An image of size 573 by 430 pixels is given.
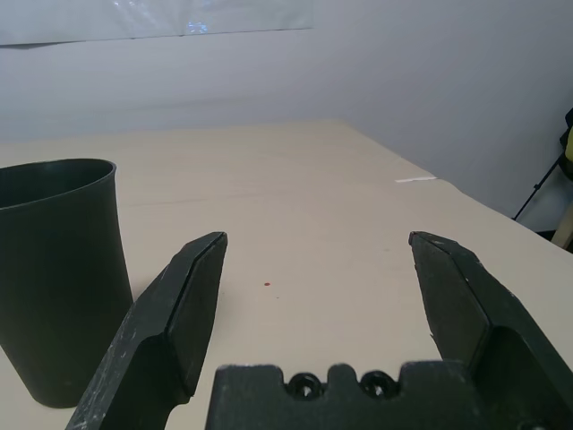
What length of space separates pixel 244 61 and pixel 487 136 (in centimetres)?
115.8

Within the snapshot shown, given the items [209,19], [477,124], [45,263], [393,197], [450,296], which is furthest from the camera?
[477,124]

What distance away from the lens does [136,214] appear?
420 millimetres

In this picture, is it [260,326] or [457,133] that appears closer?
[260,326]

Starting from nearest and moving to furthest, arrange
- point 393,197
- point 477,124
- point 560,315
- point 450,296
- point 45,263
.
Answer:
1. point 450,296
2. point 45,263
3. point 560,315
4. point 393,197
5. point 477,124

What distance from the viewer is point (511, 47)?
58.69 inches

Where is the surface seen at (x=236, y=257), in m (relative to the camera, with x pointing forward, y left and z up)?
(0.318, 0.041, -0.040)

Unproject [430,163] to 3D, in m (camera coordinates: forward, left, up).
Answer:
(1.648, -0.691, 0.231)

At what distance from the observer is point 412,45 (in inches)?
56.62

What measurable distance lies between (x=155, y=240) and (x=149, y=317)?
29.2 cm

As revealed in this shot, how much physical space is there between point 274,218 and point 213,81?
3.832ft

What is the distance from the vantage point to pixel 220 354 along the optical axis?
21.2 cm

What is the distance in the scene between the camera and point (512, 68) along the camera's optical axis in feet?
5.013

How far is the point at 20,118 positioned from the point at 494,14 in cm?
194.0

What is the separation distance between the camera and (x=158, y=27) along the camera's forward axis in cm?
129.8

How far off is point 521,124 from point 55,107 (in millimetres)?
2021

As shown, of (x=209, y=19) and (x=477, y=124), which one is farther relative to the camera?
(x=477, y=124)

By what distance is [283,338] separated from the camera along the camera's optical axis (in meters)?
0.222

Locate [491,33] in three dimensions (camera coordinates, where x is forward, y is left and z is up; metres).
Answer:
(1.455, -0.865, 0.743)

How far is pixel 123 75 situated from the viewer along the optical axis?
1354mm

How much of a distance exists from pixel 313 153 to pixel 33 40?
4.057ft

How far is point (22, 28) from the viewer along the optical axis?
1.244 metres
